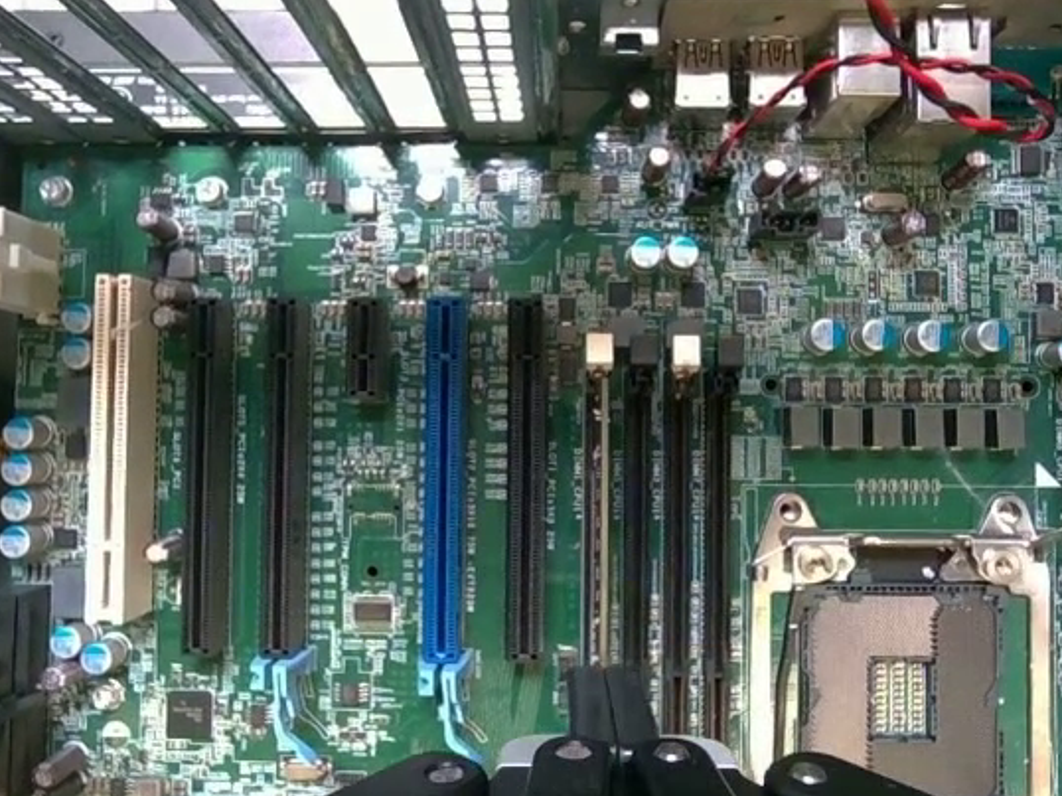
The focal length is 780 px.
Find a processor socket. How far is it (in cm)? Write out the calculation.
Location: (893, 678)
Edges: (747, 665), (1049, 665)
Size in pixels = 1049 - 747 = 302 px
True size ≈ 7.7 cm
Distance = focal length * true size / size in pixels = 780 * 7.7 / 302 = 19.9 cm
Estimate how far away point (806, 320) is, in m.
0.20
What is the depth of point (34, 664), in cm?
19.5
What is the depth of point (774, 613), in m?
0.20
